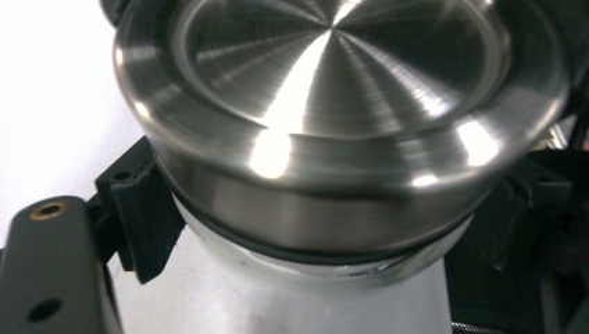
What distance separates pixel 125,213 from the camera? Use a full sentence. Pixel 125,213 is at a depth of 0.072 metres.
From the camera, how far is pixel 414,319? Use a full sentence. From the viewpoint of this photo, pixel 414,319 is 0.178 metres away.
whats closer to the camera pixel 209,312 or pixel 27,99
Use a full sentence. Of pixel 27,99 and pixel 209,312, the one nearer the lens is pixel 209,312.
Which is nearer to the camera, would you say: pixel 64,32 or pixel 117,199? Use a full sentence. Between pixel 64,32 and pixel 117,199, the lens is nearest to pixel 117,199.
Estimate the distance from the camera to pixel 420,305. Use a full sentence. From the lens, pixel 420,305 is about 0.184 metres away.
Judging from the image, how far is pixel 125,213 from pixel 64,32? Use a full sentence. A straight line from pixel 125,213 to pixel 64,32 would be 0.337 metres long.
